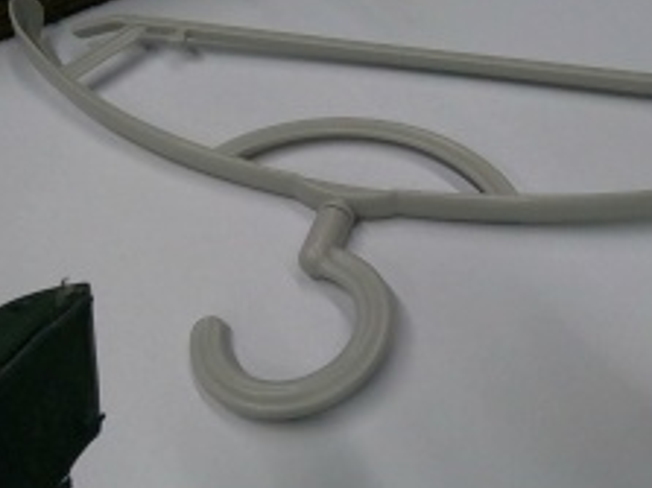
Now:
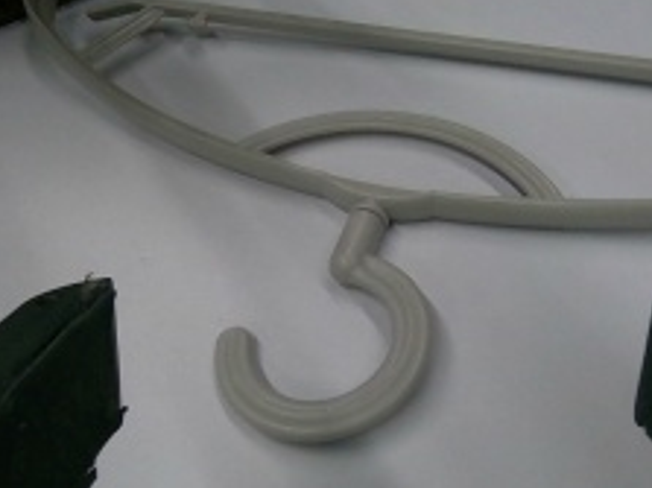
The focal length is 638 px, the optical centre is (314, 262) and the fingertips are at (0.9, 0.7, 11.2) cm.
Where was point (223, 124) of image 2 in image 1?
[201, 131]
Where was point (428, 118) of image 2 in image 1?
[394, 124]
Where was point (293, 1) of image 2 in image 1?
[269, 18]
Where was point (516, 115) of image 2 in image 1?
[476, 120]
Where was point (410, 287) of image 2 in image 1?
[375, 278]
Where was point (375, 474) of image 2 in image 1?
[340, 448]
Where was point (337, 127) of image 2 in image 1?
[308, 133]
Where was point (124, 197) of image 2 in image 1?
[106, 200]
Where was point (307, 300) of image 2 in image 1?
[277, 291]
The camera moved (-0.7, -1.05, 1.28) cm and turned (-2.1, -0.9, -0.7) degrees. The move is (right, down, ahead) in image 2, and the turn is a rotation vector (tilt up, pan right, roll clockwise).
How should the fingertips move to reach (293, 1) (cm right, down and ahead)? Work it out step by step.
Match in image 1: (269, 18)
Lens distortion: small, but the parallax is too slight for a reliable depth
Depth ≈ 32.4 cm
Right of the camera = (x − centre x) × depth / focal length = (293 − 314) × 32.4 / 638 = -1.1 cm
Down from the camera = (y − centre y) × depth / focal length = (1 − 262) × 32.4 / 638 = -13.3 cm
From the fingertips = (right, down, depth) − fingertips = (-1.1, -13.3, 32.4) − (0.9, 0.7, 11.2) = (-2.0, -14.0, 21.2) cm
If I closed now, would that point be between the fingertips? no
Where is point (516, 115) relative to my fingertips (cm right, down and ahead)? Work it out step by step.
Match in image 1: (476, 120)
Lens distortion: small
Corrected for the turn = (476, 120) rotated by (2.1, 0.9, 0.7) degrees = (490, 97)
Shift in x = 490 − 516 = -26 px
Pixels from centre = 490 − 314 = 176 px
Depth = (focal length × move right − pixels from centre × move ahead) / shift = (638 × (-0.7) − 176 × 1.28) / (-26) = (-446.6 − 225.28) / (-26) = -671.88 / (-26) = 25.8 cm
Right of the camera = (x − centre x) × depth / focal length = (516 − 314) × 25.8 / 638 = 8.2 cm
Down from the camera = (y − centre y) × depth / focal length = (115 − 262) × 25.8 / 638 = -5.9 cm
From the fingertips = (right, down, depth) − fingertips = (8.2, -5.9, 25.8) − (0.9, 0.7, 11.2) = (7.3, -6.6, 14.6) cm
If I closed now, would that point be between the fingertips? no
